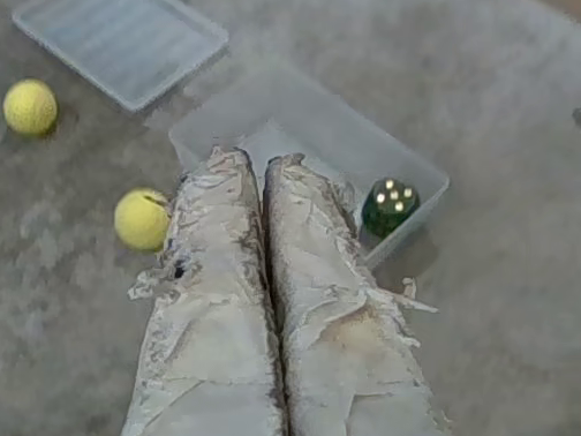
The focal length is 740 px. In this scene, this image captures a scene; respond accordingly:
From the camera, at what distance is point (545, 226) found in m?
0.885

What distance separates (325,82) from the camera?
0.994 meters

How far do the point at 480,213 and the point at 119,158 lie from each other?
43.1 cm

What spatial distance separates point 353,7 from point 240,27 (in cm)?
16.4

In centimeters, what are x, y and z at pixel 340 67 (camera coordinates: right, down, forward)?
(6.4, -20.0, 100.4)

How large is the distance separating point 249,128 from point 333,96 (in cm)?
11.0

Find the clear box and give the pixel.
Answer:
(295, 118)

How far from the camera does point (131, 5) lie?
3.442ft

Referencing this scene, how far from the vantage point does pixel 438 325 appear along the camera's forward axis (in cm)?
80.7

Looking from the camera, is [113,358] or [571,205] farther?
[571,205]

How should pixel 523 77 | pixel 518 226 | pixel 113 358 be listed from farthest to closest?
pixel 523 77
pixel 518 226
pixel 113 358

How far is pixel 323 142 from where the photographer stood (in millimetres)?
930

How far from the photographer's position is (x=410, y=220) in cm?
82.3

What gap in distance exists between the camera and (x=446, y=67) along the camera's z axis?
1.013m

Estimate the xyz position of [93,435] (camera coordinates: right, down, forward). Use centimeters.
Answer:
(-19.4, 21.4, 71.4)

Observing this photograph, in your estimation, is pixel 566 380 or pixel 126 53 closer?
pixel 566 380

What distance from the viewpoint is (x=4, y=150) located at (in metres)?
0.897

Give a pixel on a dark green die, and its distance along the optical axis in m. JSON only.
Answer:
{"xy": [391, 205], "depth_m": 0.820}

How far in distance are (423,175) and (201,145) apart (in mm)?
264
